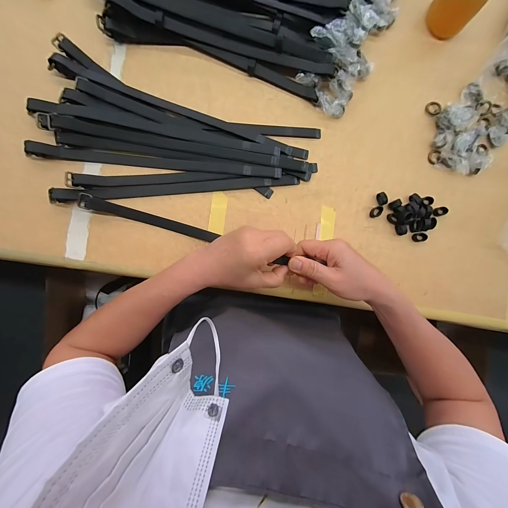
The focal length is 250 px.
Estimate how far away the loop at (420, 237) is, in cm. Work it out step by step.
Endpoints: (411, 238), (428, 236)
Physical size ≈ 2.8 cm
Apparent size = √((428 − 411)² + (238 − 236)²) = 17 px
Distance = focal length × physical size / apparent size = 250 × 2.8 / 17 = 41.2 cm
